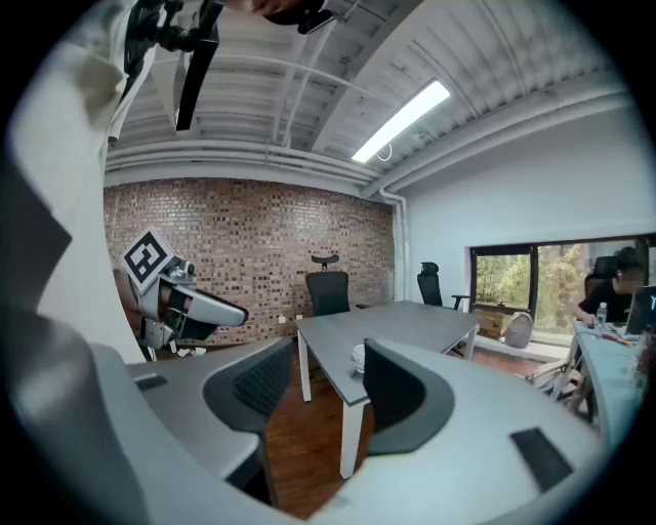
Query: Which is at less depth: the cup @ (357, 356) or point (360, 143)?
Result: cup @ (357, 356)
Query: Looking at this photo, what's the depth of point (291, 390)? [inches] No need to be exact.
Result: 45
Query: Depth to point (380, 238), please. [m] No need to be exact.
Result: 2.70
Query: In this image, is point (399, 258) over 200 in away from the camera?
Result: No
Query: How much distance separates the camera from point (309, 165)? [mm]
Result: 1850
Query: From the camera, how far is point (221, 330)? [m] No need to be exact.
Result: 1.69
